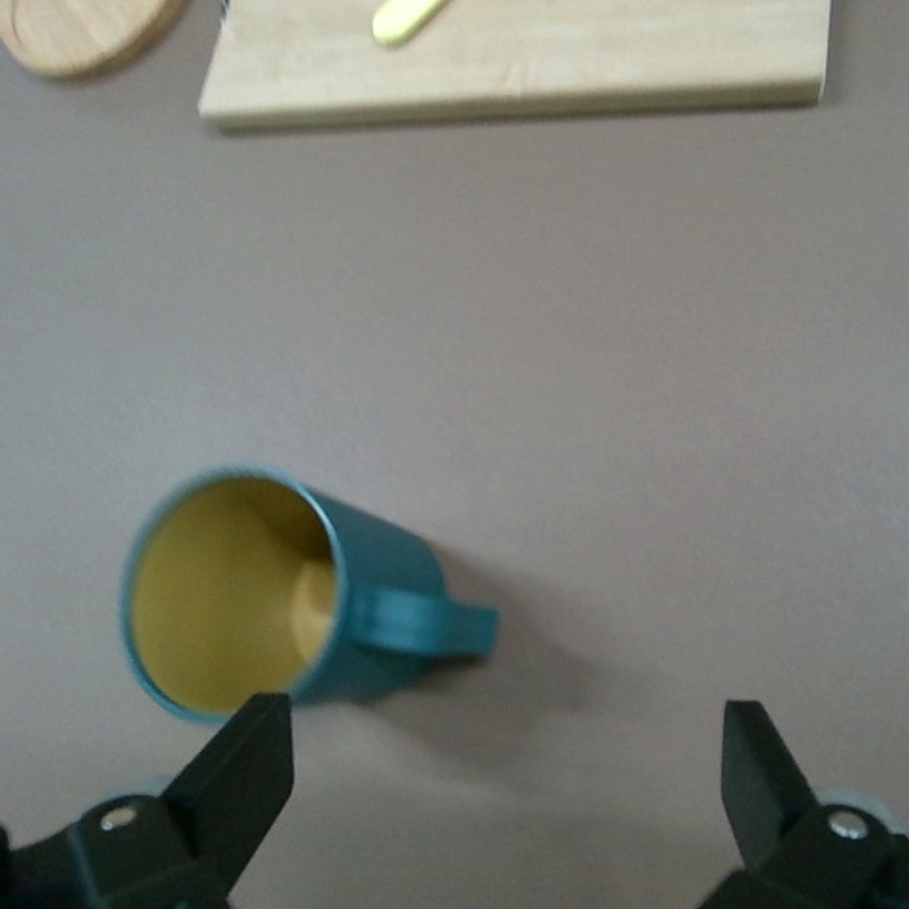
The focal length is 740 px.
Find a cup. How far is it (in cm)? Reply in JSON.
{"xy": [266, 586], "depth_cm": 30.0}
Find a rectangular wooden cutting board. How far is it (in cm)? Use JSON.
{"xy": [294, 61], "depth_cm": 39.3}
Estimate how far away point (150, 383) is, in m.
0.381
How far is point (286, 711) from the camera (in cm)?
14.8
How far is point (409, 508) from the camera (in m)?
0.328
